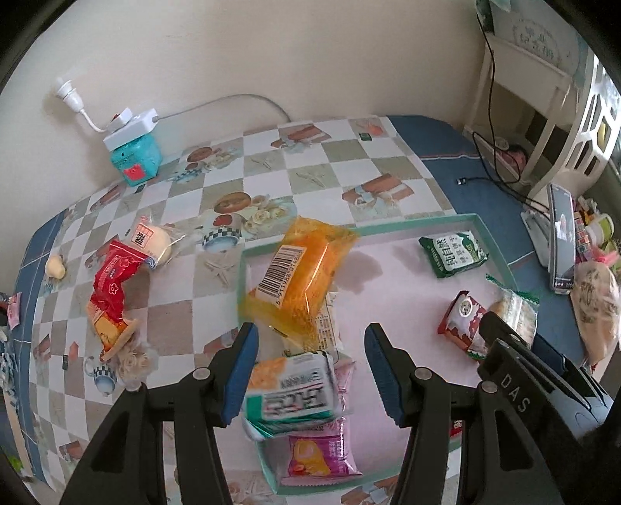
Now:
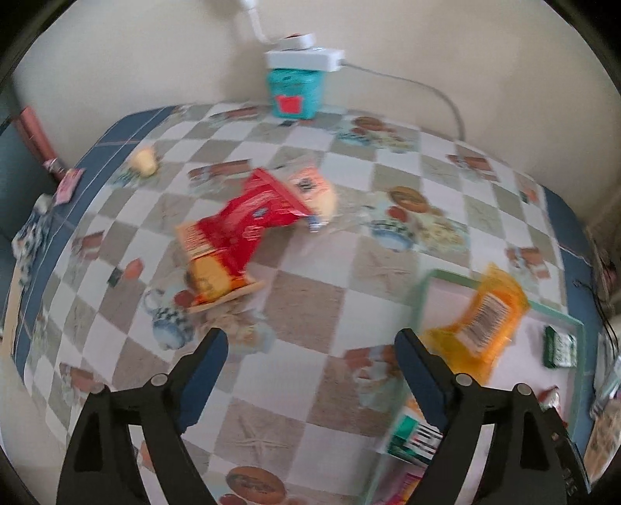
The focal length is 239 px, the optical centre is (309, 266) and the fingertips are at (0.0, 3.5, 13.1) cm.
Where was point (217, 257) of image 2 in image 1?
[105, 316]
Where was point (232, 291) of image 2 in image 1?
[121, 334]
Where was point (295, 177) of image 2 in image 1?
[134, 234]
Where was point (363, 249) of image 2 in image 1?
[200, 262]
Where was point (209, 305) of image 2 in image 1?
[112, 351]
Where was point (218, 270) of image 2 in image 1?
[108, 324]
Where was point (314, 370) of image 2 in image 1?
[189, 369]
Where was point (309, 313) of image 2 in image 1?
[174, 328]
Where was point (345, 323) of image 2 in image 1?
[197, 325]
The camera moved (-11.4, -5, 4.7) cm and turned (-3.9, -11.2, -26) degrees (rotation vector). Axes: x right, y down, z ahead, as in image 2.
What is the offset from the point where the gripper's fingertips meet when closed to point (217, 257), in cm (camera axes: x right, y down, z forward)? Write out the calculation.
In image 1: (105, 316)
Lens distortion: too large to triangulate
Depth by eye ≈ 19.2 cm
Right of the camera ≈ -7.8 cm
Down from the camera ≈ -0.8 cm
From the fingertips = (right, down, depth) - fingertips = (-7.8, -0.8, 19.2) - (0.0, 3.5, 13.1) = (-7.8, -4.3, 6.1) cm
Between the fingers? no
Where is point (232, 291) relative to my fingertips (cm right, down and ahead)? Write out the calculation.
In image 1: (121, 334)
Lens distortion: too large to triangulate
Depth by eye ≈ 19.0 cm
Right of the camera ≈ -6.4 cm
Down from the camera ≈ 2.0 cm
From the fingertips = (right, down, depth) - fingertips = (-6.4, 2.0, 19.0) - (0.0, 3.5, 13.1) = (-6.4, -1.5, 5.9) cm
Between the fingers? no
